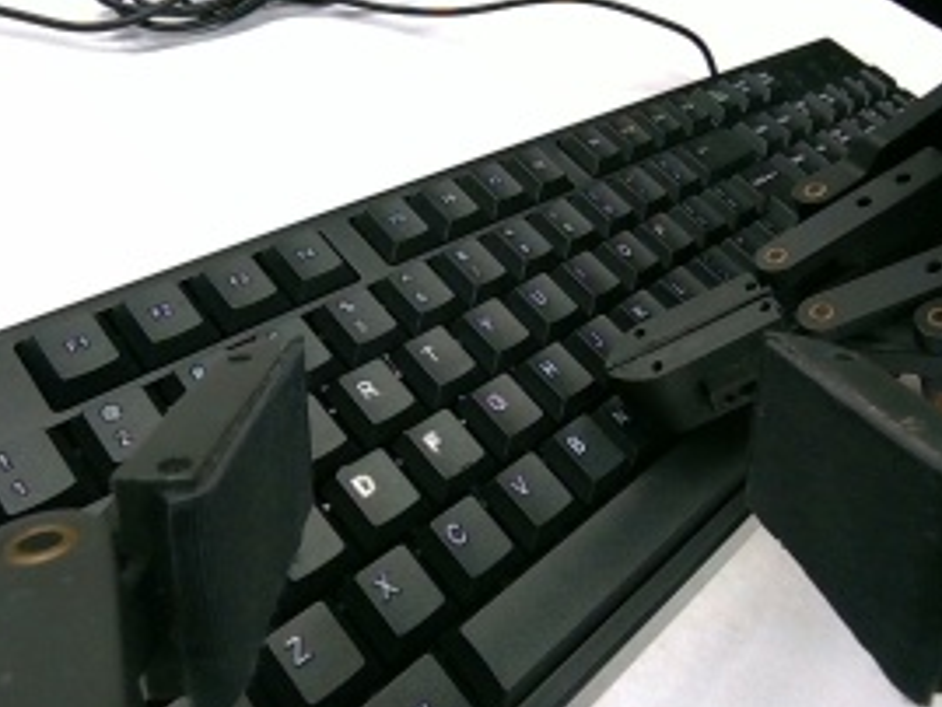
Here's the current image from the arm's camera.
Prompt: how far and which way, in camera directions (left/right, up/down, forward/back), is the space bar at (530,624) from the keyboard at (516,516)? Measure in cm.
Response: 0.2 to the right / 1.8 down / 1.4 back

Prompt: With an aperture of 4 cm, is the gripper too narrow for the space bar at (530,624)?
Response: no

